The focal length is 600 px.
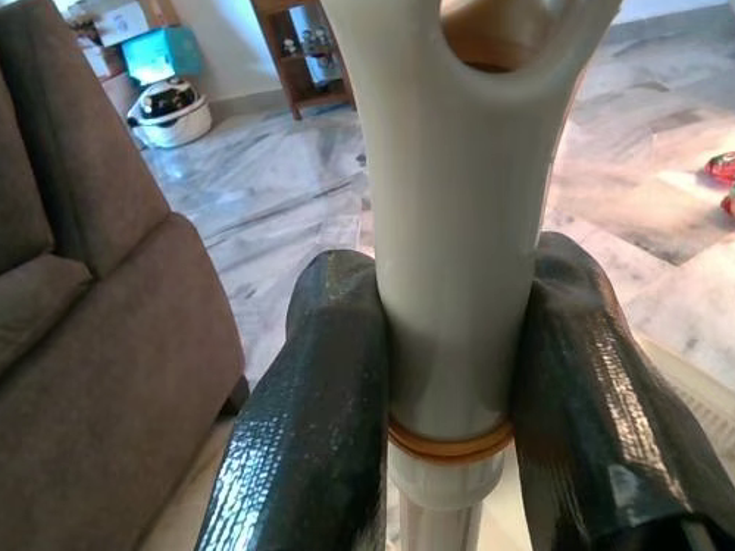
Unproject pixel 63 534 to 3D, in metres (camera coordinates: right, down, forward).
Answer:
(-0.397, 0.339, 0.834)

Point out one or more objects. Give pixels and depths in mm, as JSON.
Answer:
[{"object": "brush handle", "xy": [435, 187], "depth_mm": 66}]

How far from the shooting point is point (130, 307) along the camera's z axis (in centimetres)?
90.8

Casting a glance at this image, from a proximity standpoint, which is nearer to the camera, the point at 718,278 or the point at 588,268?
the point at 588,268

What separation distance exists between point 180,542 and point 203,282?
1.429ft

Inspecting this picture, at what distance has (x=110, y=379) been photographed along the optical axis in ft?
2.878

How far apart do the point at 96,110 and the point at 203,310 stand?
1.179 feet

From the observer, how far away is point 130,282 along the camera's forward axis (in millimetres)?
915

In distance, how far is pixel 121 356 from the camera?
0.893 m

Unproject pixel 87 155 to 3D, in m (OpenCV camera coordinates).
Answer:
(-0.400, -0.174, 0.878)

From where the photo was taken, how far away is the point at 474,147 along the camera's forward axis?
2.49 inches

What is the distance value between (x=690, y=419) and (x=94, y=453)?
0.923m

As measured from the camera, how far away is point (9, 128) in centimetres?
81.9

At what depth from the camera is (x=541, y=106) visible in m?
0.063

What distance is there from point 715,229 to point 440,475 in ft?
4.444

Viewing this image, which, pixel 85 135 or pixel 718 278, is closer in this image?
pixel 85 135

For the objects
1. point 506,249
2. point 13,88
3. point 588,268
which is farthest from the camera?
point 13,88

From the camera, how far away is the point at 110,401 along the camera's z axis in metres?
0.878
